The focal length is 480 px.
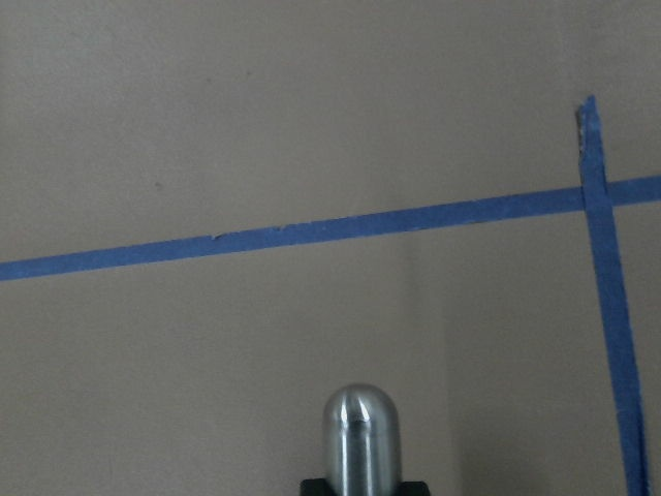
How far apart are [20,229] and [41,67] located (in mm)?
90

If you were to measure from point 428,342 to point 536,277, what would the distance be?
51mm

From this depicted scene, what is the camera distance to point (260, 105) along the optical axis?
229 mm

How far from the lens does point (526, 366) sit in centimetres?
19.2

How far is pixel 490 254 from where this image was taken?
0.199 m

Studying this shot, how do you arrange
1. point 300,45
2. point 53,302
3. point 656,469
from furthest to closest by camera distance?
point 53,302 → point 300,45 → point 656,469

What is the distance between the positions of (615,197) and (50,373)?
0.275m

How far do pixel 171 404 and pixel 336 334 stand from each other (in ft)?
0.286

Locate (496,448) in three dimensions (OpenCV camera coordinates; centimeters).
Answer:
(6.6, 7.9, 19.1)

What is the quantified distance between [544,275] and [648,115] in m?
0.075

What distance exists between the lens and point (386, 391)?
0.203 meters

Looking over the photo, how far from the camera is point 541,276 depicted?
0.635ft

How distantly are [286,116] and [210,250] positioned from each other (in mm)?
73

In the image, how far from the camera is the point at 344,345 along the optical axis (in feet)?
0.690

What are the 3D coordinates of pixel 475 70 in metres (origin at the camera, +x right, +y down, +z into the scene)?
(0.062, -0.077, 0.207)

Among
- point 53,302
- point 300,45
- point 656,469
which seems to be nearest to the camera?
point 656,469

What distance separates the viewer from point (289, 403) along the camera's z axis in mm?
214

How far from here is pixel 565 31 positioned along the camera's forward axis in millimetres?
199

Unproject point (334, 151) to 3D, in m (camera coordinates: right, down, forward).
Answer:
(0.001, -0.045, 0.219)

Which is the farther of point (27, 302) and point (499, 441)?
point (27, 302)

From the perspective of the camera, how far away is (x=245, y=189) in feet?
0.747

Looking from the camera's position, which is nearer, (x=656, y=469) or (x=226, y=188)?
(x=656, y=469)
